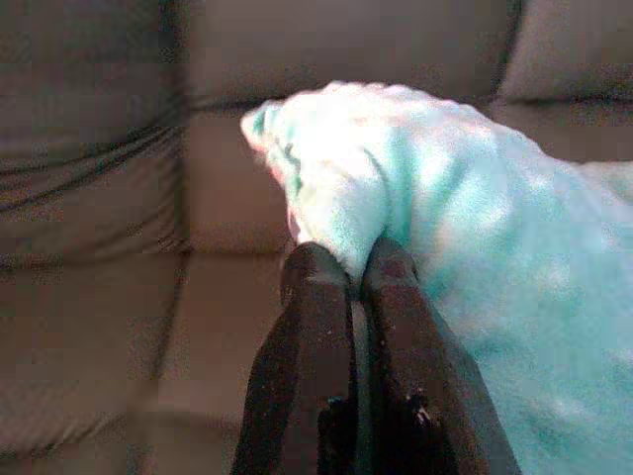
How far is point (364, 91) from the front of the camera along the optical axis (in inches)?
5.88

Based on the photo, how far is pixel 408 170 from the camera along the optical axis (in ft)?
0.353

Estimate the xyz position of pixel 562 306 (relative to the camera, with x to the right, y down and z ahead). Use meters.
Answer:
(0.059, 0.017, 0.097)

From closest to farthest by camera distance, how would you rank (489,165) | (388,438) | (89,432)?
(388,438) < (489,165) < (89,432)

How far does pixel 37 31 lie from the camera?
1.575ft

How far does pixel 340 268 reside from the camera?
8.3 centimetres

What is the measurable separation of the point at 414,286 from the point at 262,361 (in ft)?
0.103

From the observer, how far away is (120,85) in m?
0.555

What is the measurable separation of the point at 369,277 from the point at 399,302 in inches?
0.49

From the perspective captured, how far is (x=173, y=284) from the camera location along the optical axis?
61.4 centimetres

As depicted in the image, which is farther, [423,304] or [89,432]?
[89,432]

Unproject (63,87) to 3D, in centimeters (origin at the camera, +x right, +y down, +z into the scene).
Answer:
(-34.0, -20.1, 52.2)

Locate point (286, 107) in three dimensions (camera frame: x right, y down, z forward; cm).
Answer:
(-1.4, -5.5, 16.6)

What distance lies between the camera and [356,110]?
0.434 feet

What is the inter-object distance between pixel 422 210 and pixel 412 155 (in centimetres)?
1.5

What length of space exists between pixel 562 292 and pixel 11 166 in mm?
665

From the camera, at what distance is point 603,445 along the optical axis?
0.279ft

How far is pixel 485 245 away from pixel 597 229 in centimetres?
3.6

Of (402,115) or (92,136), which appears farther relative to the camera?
(92,136)

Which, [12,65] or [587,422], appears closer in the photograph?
[587,422]

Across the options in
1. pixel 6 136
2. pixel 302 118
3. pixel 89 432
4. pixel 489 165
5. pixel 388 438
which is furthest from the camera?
pixel 6 136

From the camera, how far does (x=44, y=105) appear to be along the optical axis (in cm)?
52.2

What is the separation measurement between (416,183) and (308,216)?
33mm
